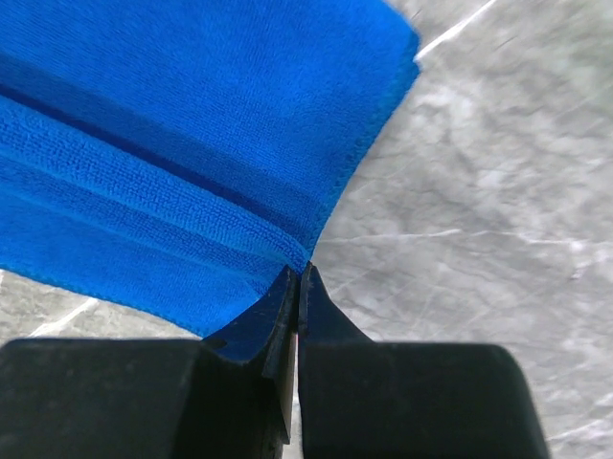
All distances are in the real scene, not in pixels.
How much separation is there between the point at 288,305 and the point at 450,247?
0.12m

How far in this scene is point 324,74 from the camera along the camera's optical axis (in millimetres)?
149

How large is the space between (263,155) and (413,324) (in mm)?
126

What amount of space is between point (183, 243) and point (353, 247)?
0.262 feet

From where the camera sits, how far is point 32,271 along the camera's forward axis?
164 mm

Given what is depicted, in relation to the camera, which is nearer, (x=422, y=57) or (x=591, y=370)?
(x=422, y=57)

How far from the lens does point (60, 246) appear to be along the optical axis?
160mm

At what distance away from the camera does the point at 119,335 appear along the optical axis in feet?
0.63

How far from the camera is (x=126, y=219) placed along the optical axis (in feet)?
0.50

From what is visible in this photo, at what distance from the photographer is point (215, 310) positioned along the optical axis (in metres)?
0.18

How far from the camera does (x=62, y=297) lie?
17.8 cm

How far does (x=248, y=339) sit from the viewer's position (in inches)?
3.04

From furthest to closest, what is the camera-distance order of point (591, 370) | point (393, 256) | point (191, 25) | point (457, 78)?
point (591, 370)
point (393, 256)
point (457, 78)
point (191, 25)

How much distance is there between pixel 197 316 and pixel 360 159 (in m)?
0.11

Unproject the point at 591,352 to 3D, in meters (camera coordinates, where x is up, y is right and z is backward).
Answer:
(-0.081, 0.180, -0.241)

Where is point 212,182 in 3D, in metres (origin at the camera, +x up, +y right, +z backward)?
(0.019, -0.043, -0.160)

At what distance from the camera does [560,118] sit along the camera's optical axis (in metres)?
0.17

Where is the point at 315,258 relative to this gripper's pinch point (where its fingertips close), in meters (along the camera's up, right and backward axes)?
(0.003, 0.006, -0.038)

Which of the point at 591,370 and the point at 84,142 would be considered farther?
the point at 591,370

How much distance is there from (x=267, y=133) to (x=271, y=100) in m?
0.01

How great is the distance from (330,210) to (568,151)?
0.12 m

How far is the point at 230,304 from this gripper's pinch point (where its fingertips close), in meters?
0.05

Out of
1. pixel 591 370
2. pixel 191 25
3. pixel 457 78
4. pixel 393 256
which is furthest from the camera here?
pixel 591 370

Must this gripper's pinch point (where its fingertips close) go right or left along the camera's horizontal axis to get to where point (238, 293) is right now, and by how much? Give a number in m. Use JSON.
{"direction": "left", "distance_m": 0.030}

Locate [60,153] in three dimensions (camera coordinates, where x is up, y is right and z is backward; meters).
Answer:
(0.028, -0.094, -0.139)

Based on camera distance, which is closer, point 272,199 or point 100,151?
point 100,151

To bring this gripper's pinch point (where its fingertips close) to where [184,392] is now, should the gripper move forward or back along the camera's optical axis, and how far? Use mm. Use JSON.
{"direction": "back", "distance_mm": 117}
